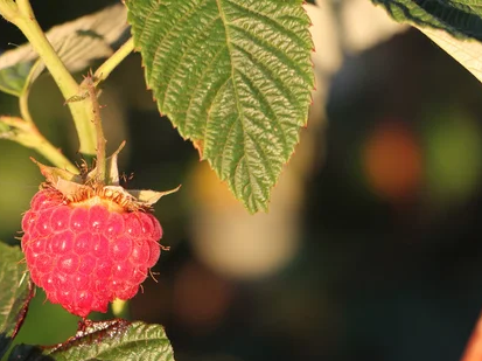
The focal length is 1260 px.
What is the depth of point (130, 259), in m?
0.17
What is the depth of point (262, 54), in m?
0.16
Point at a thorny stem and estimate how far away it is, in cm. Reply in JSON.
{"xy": [98, 131], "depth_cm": 16.5}
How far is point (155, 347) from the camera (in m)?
0.17
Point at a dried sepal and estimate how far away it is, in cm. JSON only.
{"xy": [98, 189], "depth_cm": 17.2}
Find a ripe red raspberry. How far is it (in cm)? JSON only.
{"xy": [89, 247], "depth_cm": 17.5}
